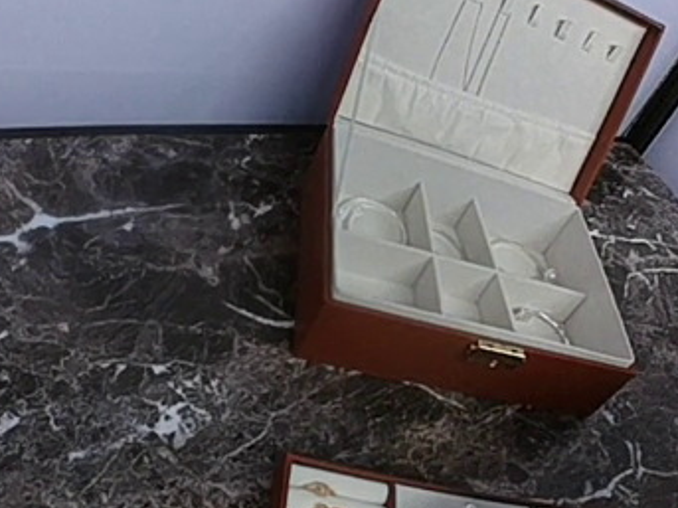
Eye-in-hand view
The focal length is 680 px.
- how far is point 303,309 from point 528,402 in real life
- 17.2 centimetres.
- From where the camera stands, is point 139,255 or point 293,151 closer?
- Point 139,255.
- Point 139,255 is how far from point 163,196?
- 6.1 centimetres.
